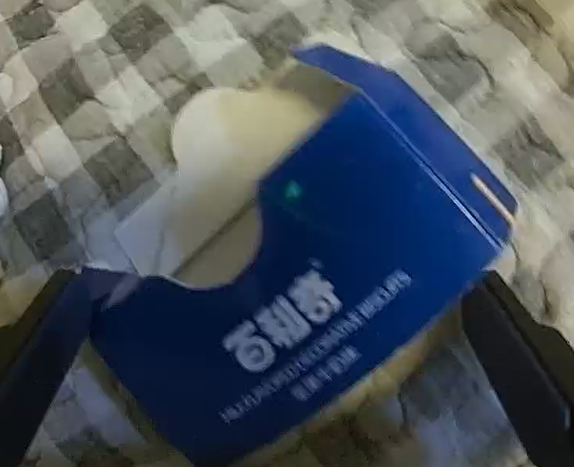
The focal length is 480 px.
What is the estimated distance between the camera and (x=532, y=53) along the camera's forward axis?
12.1 centimetres

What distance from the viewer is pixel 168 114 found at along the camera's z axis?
132mm

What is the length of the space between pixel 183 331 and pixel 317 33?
0.09m

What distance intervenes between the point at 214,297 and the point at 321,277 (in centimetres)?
2.3

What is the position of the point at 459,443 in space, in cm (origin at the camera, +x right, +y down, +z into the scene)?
(4.7, 5.9, 11.8)

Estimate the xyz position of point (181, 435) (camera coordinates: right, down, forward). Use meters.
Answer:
(-0.024, 0.049, 0.105)

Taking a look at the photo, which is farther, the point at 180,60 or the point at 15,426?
the point at 180,60

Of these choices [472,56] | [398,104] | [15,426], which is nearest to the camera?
[15,426]

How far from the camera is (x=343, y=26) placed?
12.7 centimetres

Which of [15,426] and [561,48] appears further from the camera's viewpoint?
[561,48]

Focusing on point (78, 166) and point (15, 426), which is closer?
point (15, 426)

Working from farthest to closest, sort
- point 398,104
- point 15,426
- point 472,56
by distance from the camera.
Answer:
point 472,56
point 398,104
point 15,426

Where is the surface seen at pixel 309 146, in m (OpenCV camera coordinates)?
(0.005, -0.018, 0.100)

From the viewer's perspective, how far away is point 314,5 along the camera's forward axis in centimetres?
12.8

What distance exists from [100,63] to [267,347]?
0.322 feet

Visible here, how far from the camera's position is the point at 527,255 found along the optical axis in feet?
0.39

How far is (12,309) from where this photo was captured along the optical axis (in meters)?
0.13

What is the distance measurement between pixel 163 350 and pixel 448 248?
66 millimetres

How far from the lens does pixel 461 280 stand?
10.0cm

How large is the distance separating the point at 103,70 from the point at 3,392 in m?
0.10

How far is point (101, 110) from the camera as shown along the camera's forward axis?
134 millimetres

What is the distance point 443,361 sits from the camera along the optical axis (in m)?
0.12
